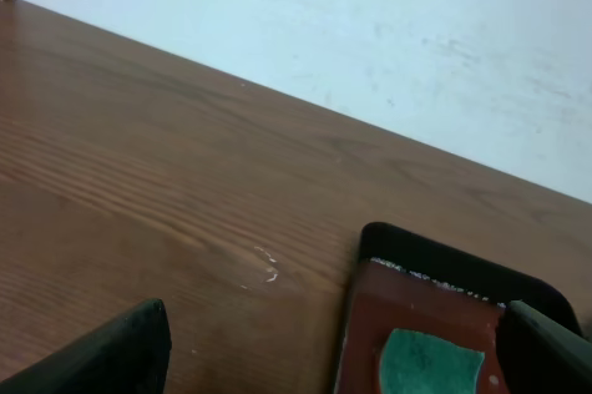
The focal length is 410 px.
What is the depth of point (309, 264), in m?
0.337
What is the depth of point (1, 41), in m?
0.473
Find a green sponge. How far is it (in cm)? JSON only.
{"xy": [429, 369], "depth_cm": 25.3}
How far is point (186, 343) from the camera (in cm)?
25.0
